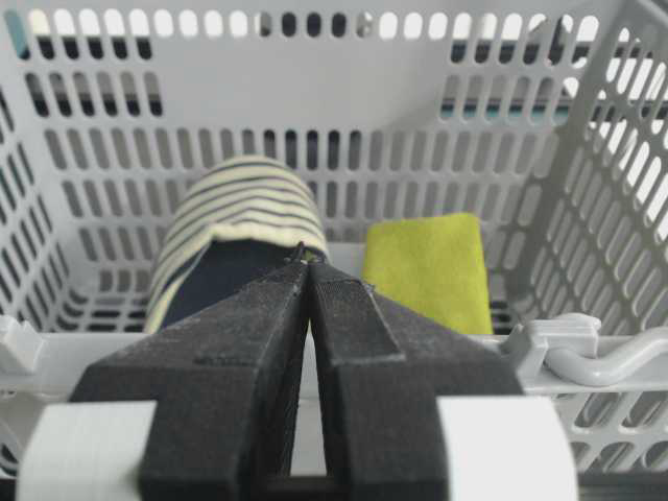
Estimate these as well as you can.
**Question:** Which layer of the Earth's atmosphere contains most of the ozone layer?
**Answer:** The stratosphere contains most of the ozone layer.

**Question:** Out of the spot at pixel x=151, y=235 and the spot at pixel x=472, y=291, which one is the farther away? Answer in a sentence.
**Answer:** The spot at pixel x=151, y=235 is more distant.

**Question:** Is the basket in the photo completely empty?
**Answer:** No, the basket is not empty.

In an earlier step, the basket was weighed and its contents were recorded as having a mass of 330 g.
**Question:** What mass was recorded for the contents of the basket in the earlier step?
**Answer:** The recorded mass was 330 g.

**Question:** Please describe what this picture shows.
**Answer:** The picture shows a dark gripper with white sections reaching towards a grey slotted plastic basket that holds a striped cream-and-navy fabric item and a flat yellow-green item.

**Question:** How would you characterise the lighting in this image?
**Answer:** The lighting is bright enough for the contents of the basket to be seen clearly.

